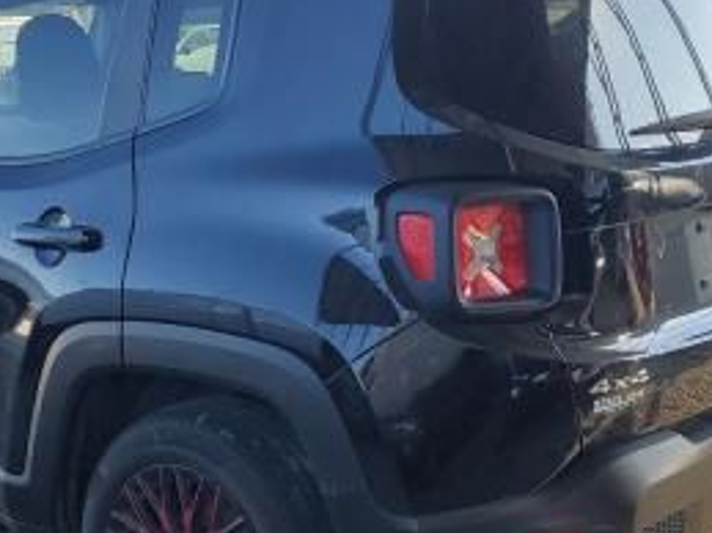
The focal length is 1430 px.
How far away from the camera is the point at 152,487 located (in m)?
3.02

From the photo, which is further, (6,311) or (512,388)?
(6,311)

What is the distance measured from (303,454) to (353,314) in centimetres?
36

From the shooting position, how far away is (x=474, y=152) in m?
2.63

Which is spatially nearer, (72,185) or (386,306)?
(386,306)

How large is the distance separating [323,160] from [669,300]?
74cm

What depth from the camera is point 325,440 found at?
2.67m

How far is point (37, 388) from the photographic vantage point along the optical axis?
319 centimetres

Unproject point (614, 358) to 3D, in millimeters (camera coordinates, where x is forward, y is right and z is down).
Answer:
(2688, 475, 171)

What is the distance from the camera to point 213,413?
2921 millimetres

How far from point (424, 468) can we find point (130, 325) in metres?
0.73

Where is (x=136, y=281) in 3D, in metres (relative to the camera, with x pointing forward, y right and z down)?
(2.94, -0.46, 0.03)

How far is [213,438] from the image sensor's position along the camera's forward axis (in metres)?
2.87

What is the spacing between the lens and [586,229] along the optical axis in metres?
2.69

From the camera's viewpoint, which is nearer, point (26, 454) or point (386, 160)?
point (386, 160)

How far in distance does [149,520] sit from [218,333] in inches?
20.2

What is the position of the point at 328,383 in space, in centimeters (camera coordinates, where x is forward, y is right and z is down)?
(265, -5, 22)

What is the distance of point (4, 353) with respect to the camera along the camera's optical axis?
325 centimetres

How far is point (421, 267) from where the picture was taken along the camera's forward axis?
2.56 m

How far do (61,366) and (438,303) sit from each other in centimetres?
97

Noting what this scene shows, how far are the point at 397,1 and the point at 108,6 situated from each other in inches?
32.3
